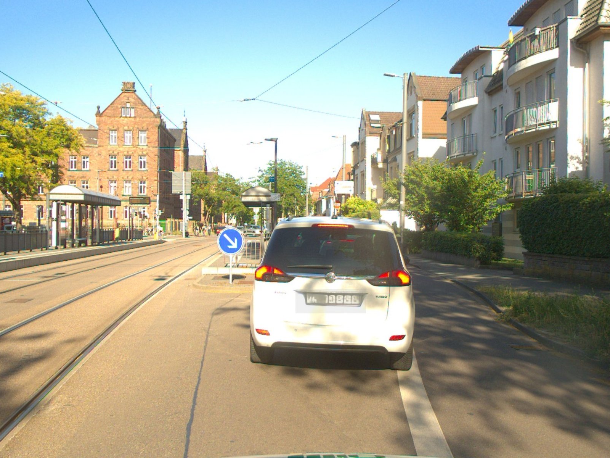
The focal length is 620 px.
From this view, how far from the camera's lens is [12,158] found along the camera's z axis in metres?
50.8

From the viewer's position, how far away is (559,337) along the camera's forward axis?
8798mm

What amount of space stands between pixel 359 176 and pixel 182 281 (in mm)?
56155

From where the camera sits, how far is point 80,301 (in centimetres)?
1266

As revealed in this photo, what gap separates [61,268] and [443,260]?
15639 millimetres

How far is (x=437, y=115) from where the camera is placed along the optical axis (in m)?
50.0

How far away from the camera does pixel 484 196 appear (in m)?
28.7

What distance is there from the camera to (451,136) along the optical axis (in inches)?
1594

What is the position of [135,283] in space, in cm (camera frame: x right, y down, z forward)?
(-456, 140, 1660)

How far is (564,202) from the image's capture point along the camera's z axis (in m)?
16.7

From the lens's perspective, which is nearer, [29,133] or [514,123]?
[514,123]

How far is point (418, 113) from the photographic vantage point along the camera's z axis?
164 feet

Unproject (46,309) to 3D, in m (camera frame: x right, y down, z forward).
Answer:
(-4.77, 1.42, 11.34)

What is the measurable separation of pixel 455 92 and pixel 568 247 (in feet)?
73.9

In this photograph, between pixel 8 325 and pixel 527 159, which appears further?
pixel 527 159

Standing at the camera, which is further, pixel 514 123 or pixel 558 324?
pixel 514 123

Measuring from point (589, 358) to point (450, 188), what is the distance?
72.9ft

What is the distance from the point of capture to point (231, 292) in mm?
14103

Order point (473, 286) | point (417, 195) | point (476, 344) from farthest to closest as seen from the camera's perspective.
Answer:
point (417, 195) → point (473, 286) → point (476, 344)

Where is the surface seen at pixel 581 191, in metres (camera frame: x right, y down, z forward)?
(7.76, -0.99, 17.29)

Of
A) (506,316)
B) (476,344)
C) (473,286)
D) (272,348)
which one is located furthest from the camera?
(473,286)

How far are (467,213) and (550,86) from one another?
6.31 metres

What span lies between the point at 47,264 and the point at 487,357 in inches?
792
